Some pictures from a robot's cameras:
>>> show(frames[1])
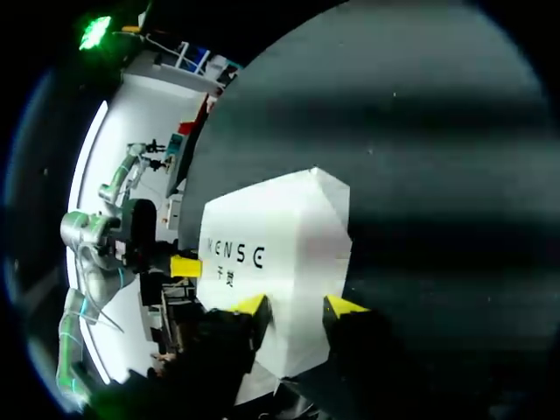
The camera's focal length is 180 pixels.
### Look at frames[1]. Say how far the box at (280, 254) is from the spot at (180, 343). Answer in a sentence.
The actual distance between the box at (280, 254) and the spot at (180, 343) is close to 2.68 meters.

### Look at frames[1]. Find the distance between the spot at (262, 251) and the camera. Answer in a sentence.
The distance from the camera to the spot at (262, 251) is 0.12 meters.

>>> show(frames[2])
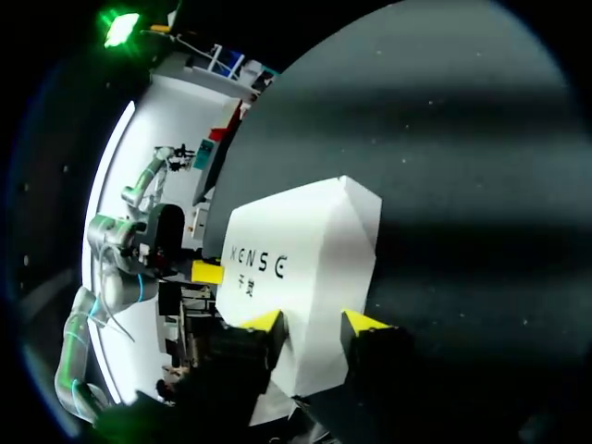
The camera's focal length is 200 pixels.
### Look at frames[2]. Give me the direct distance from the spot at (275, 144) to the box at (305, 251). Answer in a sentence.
The distance separating the spot at (275, 144) and the box at (305, 251) is roughly 0.26 meters.

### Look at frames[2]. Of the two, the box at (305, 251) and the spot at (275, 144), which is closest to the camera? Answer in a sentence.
Comparing the box at (305, 251) with the spot at (275, 144), the nearer to the camera is the box at (305, 251).

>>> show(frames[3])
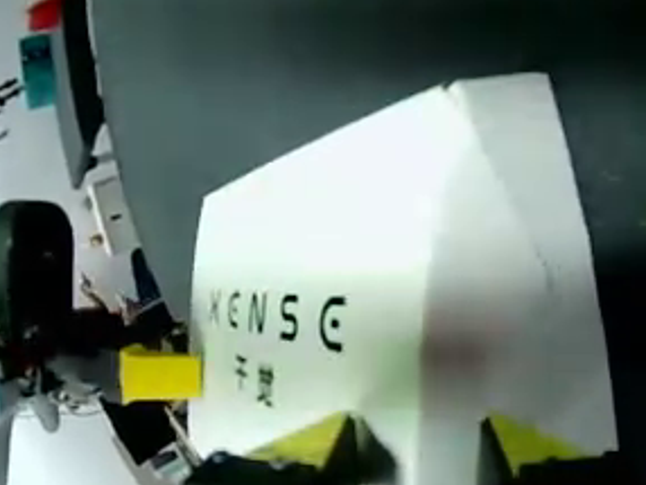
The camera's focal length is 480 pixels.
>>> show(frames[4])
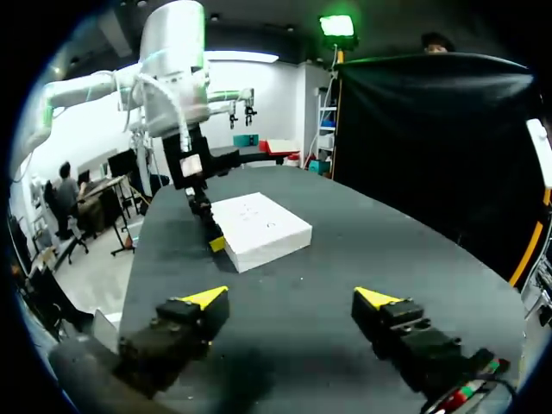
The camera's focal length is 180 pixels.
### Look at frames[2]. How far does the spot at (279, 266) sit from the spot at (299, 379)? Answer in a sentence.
The actual distance between the spot at (299, 379) and the spot at (279, 266) is close to 0.07 meters.

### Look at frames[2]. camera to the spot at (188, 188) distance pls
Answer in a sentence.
The picture puts the spot at (188, 188) at a depth of 2.57 meters.

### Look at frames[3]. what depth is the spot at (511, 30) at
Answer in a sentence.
In camera coordinates, the spot at (511, 30) has a depth of 0.12 meters.

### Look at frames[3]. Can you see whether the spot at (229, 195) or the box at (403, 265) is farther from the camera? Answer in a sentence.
Between the spot at (229, 195) and the box at (403, 265), the more distant from the lens is the spot at (229, 195).

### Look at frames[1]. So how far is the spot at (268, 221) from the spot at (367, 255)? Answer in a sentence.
A straight line from the spot at (268, 221) to the spot at (367, 255) would be 0.07 meters long.

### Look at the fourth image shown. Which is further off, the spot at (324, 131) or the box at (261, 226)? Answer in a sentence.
Of the spot at (324, 131) and the box at (261, 226), the one farther from the camera is the spot at (324, 131).

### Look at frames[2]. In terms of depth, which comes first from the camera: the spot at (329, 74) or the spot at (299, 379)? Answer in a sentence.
Between the spot at (329, 74) and the spot at (299, 379), the lens is nearest to the spot at (299, 379).

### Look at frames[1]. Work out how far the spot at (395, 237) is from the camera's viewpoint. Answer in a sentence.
The estimated depth of the spot at (395, 237) from the camera is 0.10 meters.

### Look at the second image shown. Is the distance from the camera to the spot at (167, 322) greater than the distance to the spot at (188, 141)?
Nope.

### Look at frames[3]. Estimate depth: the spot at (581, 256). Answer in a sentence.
The distance between the lens and the spot at (581, 256) is 0.12 meters.

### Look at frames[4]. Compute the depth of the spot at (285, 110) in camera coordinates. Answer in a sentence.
The spot at (285, 110) is at a depth of 3.20 meters.

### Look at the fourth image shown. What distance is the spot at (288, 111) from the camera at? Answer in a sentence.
The spot at (288, 111) appears at a camera distance of 3.24 meters.

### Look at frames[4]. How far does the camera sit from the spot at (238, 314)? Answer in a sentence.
The depth of the spot at (238, 314) is 0.20 meters.

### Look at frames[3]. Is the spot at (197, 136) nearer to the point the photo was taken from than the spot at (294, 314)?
Nope.

